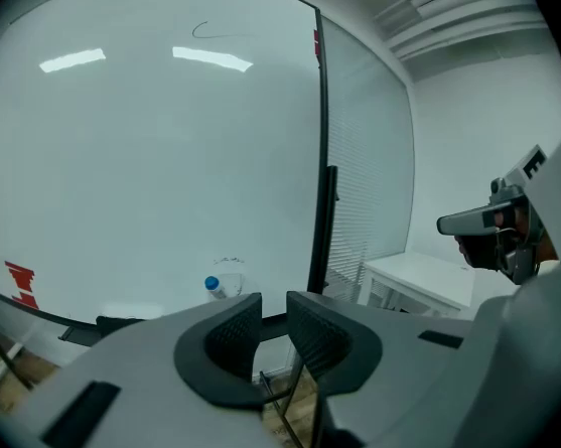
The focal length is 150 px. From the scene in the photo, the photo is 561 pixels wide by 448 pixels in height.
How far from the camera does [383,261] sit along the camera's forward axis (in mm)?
875

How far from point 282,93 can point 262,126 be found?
0.086 m

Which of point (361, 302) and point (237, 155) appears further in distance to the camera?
point (361, 302)

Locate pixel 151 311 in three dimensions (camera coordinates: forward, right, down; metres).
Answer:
(0.181, -0.209, 0.146)

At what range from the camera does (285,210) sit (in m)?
0.264

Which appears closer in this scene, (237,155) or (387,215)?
(237,155)

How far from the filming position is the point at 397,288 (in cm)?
65.6

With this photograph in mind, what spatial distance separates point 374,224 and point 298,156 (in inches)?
31.68

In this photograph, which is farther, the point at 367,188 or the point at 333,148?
the point at 367,188

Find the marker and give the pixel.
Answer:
(213, 284)

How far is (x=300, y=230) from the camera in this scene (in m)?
0.285

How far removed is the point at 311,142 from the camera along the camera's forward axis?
0.878 ft

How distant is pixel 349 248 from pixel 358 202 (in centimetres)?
24.3

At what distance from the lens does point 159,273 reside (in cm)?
18.5

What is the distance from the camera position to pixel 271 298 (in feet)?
0.919

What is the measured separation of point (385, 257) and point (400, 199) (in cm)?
43.7

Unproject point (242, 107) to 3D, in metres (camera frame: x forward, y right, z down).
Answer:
(0.202, -0.059, -0.187)

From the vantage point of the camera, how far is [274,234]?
0.858ft
